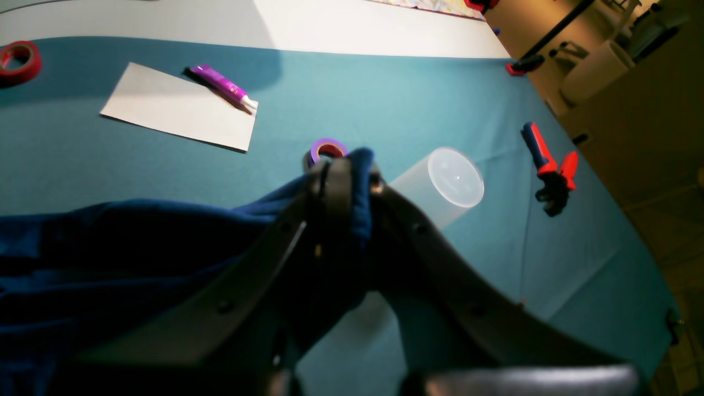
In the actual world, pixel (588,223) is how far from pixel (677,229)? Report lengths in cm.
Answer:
The distance is about 141.2 centimetres.
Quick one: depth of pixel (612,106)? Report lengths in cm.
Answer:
164.4 centimetres.
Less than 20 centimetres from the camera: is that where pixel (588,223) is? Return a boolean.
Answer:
false
